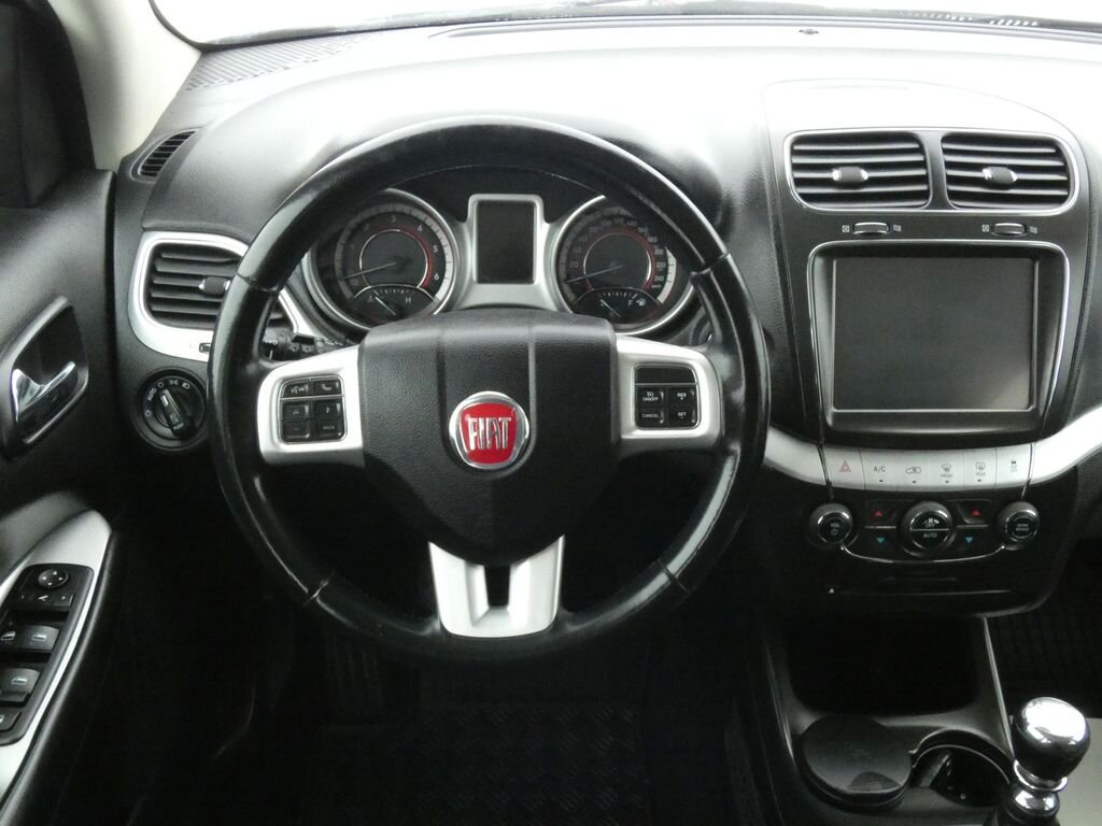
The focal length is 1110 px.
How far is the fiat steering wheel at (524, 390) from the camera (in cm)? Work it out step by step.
Opposite edges: (209, 390), (771, 390)
Actual span ≈ 39.6 cm
Apparent span = 771 - 209 = 562 px
Distance = focal length * actual span / apparent span = 1110 * 39.6 / 562 = 78.2 cm
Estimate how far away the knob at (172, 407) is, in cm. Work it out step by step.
Opposite edges: (172, 371), (172, 442)
Actual span ≈ 6.1 cm
Apparent span = 442 - 371 = 71 px
Distance = focal length * actual span / apparent span = 1110 * 6.1 / 71 = 95.4 cm
